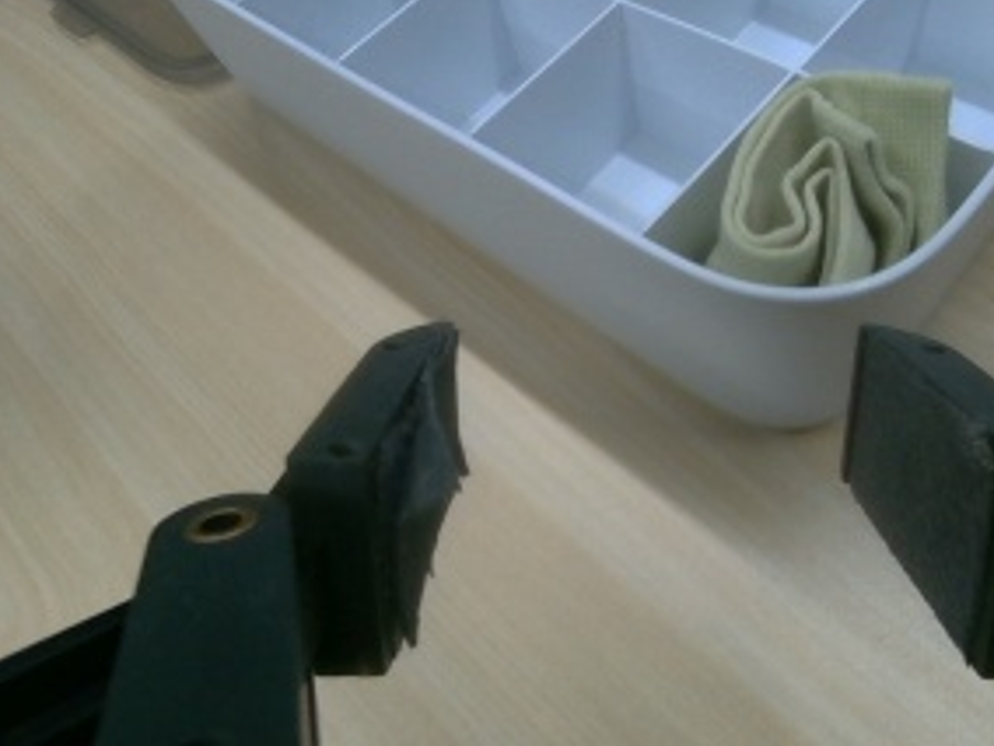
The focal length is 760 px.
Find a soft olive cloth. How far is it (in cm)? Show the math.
Pixel: (834, 197)
Edge pixels: (734, 174), (944, 186)
Span in pixels = √((944 − 734)² + (186 − 174)²) = 210 px
Real span ≈ 4.8 cm
Depth = focal length × real span / span in pixels = 760 × 4.8 / 210 = 17.4 cm
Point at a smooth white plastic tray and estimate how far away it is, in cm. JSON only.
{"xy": [463, 19], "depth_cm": 26.8}
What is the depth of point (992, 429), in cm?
7.2
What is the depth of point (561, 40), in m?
0.266
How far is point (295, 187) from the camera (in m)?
0.298
